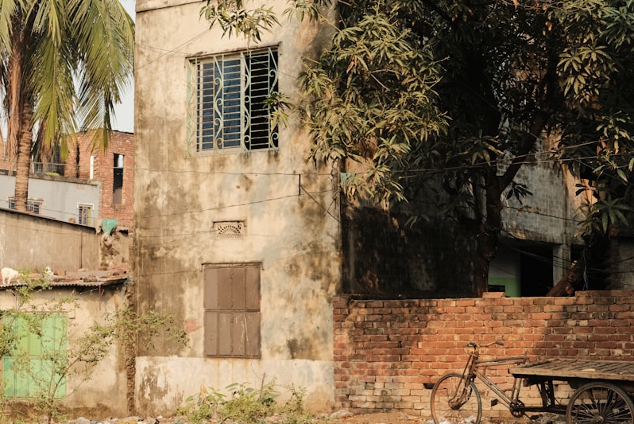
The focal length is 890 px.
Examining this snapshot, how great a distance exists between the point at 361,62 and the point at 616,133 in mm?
3059

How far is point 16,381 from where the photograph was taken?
46.7 feet

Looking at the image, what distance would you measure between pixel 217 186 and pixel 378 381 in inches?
145

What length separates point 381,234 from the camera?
1269 cm

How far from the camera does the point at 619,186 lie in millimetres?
12505

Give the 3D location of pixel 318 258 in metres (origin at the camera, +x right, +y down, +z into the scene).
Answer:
(0.02, 0.62, 12.10)

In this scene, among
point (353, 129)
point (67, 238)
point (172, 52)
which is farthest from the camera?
point (67, 238)

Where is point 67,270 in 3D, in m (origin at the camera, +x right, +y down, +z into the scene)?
(-4.65, 1.08, 16.75)

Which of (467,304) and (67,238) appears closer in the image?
(467,304)

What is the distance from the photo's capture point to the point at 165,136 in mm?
13460

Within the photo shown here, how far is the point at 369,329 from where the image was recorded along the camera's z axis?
1156 centimetres

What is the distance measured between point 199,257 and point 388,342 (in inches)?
127

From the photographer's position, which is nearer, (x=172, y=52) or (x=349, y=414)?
(x=349, y=414)

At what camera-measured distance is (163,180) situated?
1339cm

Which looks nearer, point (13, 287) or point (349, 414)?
point (349, 414)

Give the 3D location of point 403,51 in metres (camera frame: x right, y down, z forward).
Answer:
(1.01, -1.89, 10.50)

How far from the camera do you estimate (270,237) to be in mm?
12491

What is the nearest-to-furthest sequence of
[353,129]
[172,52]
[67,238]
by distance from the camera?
[353,129] → [172,52] → [67,238]

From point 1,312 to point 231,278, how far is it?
3.07m

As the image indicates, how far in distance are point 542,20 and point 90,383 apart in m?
8.32

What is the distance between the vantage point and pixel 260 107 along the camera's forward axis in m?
12.9

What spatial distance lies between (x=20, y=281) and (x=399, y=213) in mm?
5908

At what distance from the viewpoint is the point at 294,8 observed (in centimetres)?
1235
